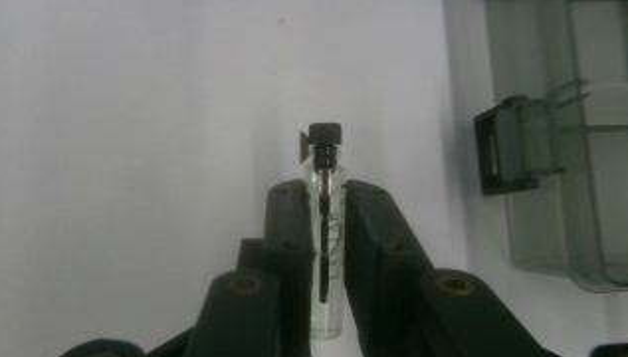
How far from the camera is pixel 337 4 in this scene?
152mm

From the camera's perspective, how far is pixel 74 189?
0.432 feet

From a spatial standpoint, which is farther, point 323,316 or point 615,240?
point 615,240

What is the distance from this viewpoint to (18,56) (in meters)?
0.134

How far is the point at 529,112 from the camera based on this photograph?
0.123 meters

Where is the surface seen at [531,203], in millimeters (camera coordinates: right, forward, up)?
(62, 128, -7)

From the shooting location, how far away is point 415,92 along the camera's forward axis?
15.2 centimetres

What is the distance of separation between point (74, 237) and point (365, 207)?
0.316ft

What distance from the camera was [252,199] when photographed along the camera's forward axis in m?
0.139

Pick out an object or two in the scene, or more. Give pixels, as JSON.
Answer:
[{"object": "black cap", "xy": [325, 135]}]

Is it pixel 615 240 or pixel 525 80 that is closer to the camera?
pixel 525 80

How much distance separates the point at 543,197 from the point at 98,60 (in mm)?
142

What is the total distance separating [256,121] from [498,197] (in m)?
0.086

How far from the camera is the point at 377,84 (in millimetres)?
150

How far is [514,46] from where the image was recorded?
13.8 cm

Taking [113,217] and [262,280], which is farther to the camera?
[113,217]

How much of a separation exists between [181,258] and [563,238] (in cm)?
10.9

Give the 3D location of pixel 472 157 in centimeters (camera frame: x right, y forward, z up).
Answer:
(5.4, 15.2, 0.7)
